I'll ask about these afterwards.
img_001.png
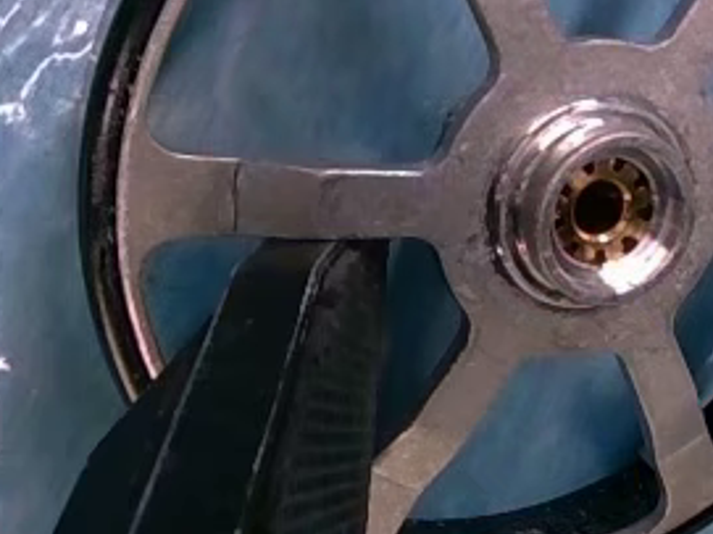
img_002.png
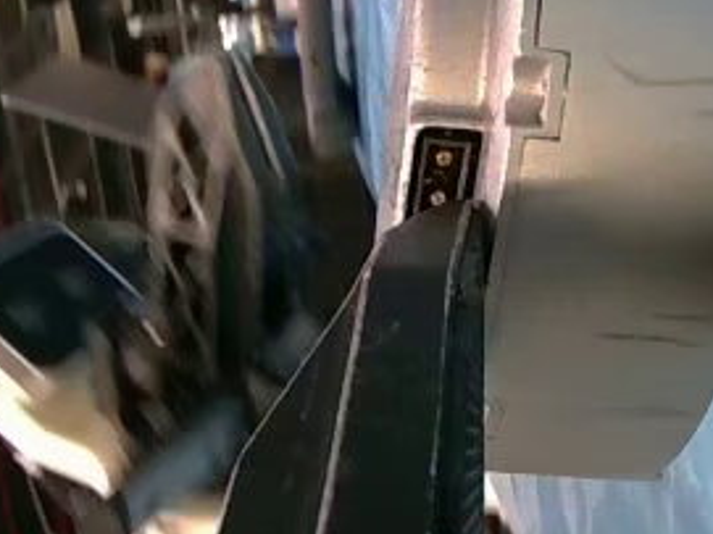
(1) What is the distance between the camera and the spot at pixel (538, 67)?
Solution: Close to 0.086 m.
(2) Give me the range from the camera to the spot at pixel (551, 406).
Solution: 0.109 m, roughly.
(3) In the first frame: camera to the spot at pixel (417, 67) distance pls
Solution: 0.114 m from the camera.
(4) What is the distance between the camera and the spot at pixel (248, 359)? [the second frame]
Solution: 0.269 m or so.
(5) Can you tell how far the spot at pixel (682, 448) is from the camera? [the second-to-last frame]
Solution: I'd estimate 0.105 m.
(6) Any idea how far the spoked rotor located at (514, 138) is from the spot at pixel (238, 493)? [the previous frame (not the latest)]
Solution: The distance is about 0.039 m.
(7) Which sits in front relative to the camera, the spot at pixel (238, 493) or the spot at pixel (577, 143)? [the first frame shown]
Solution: The spot at pixel (238, 493) is closer to the camera.
